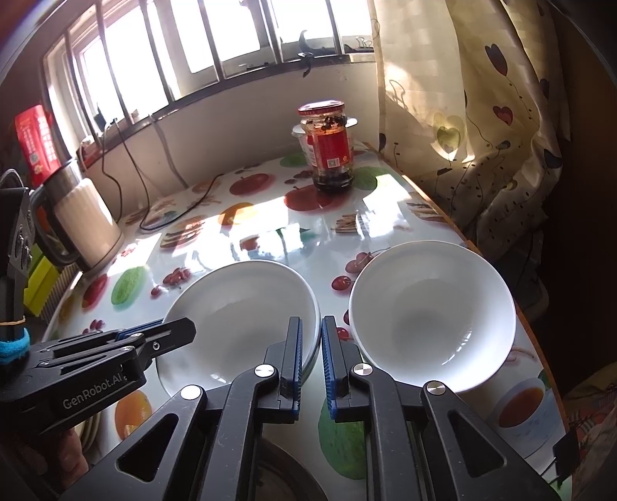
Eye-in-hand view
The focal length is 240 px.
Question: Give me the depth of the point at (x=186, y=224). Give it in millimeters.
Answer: 382mm

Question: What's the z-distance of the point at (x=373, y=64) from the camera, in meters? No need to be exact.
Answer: 0.40m

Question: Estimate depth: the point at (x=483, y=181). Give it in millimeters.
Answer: 347mm

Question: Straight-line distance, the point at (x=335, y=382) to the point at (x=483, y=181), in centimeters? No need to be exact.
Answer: 47cm

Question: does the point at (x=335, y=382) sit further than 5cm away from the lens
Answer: yes

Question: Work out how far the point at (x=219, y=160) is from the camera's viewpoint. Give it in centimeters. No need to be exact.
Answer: 53cm

